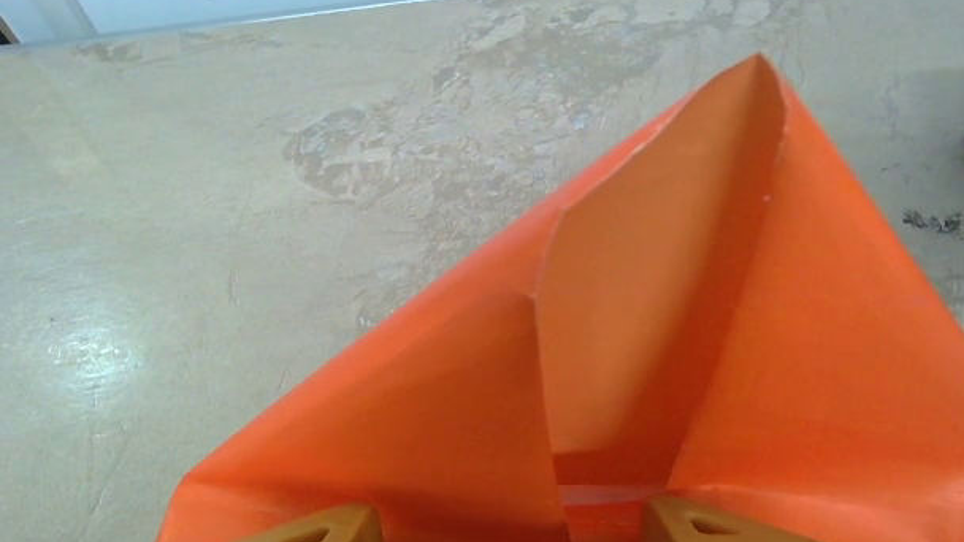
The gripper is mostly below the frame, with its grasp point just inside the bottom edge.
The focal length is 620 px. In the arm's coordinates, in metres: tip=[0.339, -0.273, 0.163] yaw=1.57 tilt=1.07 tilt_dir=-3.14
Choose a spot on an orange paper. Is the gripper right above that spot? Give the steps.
Orange paper: pixel (706, 324)
Going straight down, the gripper lands at: (506, 528)
Gap right in the picture ≈ 0.024 m
Gap up in the picture ≈ 0.015 m
Picture right, in the arm's axes = (cos(yaw), sin(yaw)) = (cos(1.57), sin(1.57)) = (0.001, 1.000)
Picture up, in the arm's axes = (-sin(yaw), cos(yaw)) = (-1.000, 0.001)
Move = gap right · picture right + gap up · picture up = 0.024 · (0.001, 1.000) + 0.015 · (-1.000, 0.001) = (-0.015, 0.024) m
Target = tip + move = (0.339, -0.273) + (-0.015, 0.024) = (0.324, -0.249) m
Length of the move = √((-0.015)² + 0.024²) = 0.028 m
Lined up (within 0.02 m)? 0.028 ≥ 0.02, so no
